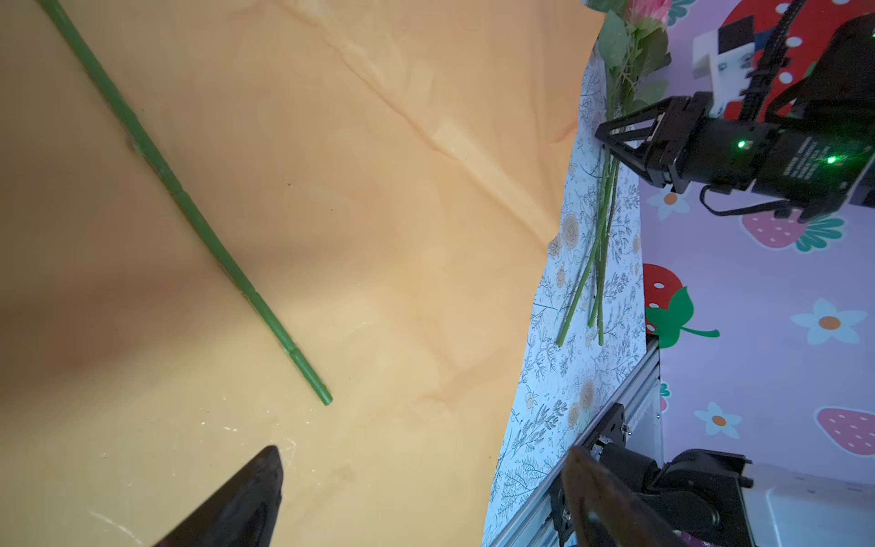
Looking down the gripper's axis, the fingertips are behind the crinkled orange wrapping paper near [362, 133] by 5.7 in.
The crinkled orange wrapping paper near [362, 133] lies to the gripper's left.
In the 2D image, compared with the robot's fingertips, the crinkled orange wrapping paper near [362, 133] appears higher.
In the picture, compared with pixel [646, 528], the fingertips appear higher.
